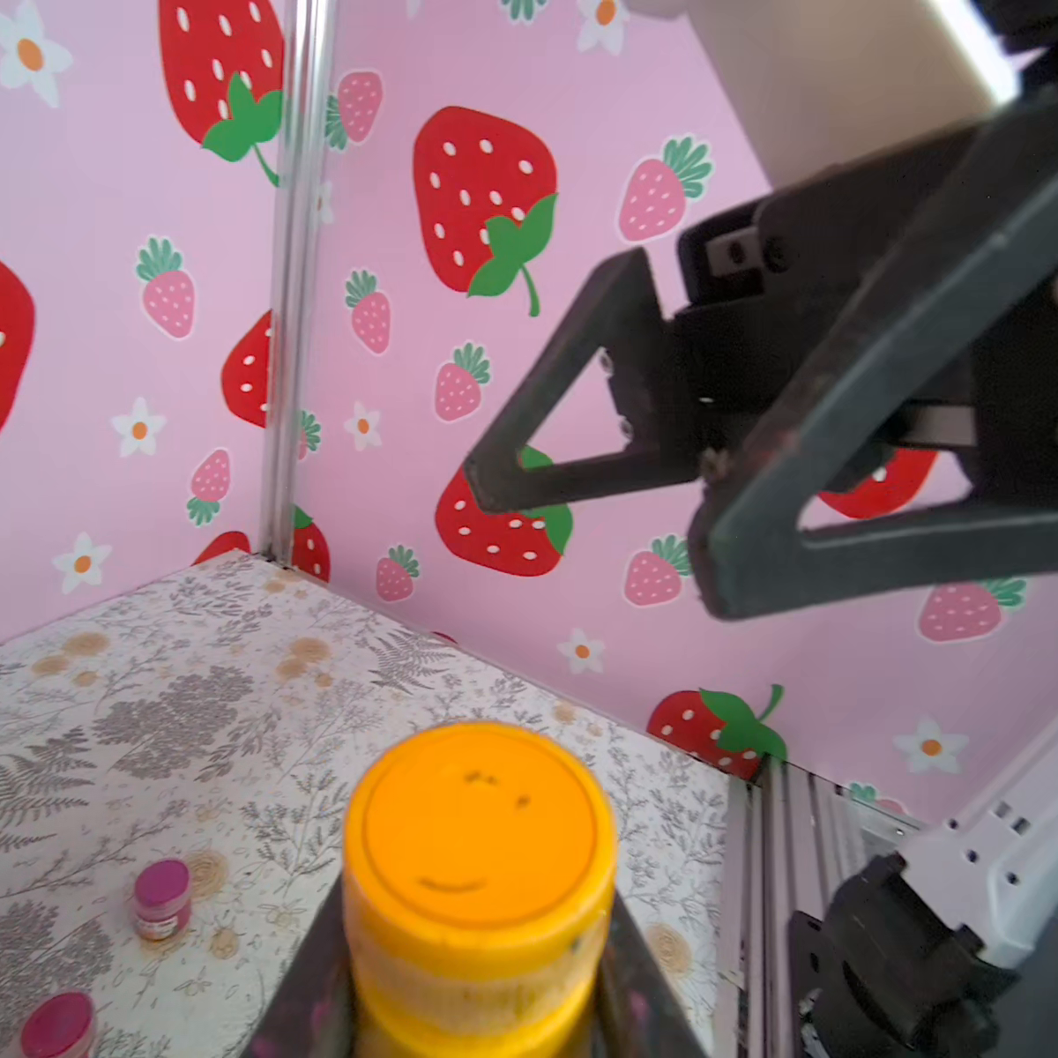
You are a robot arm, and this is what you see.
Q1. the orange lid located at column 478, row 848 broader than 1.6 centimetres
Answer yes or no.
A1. yes

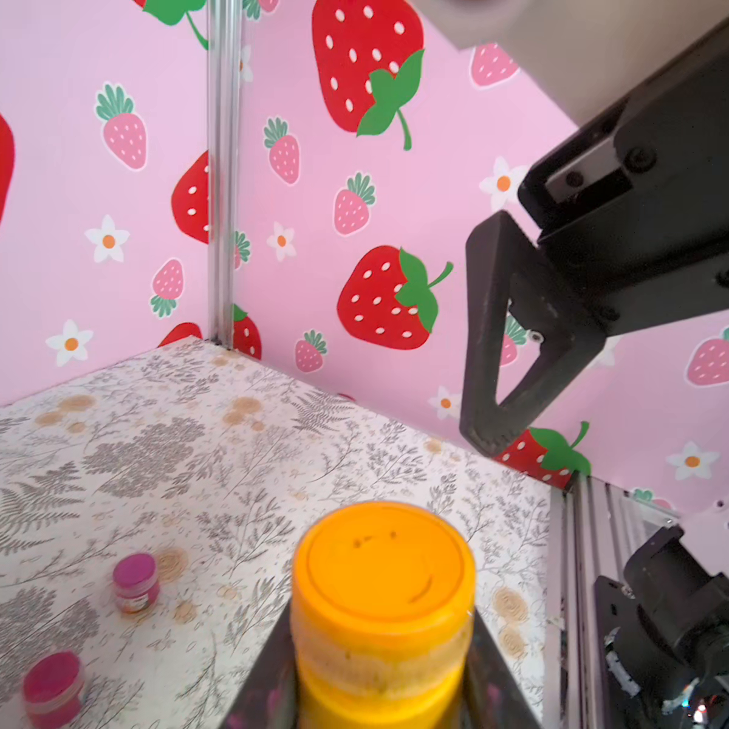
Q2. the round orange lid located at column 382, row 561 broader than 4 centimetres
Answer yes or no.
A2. no

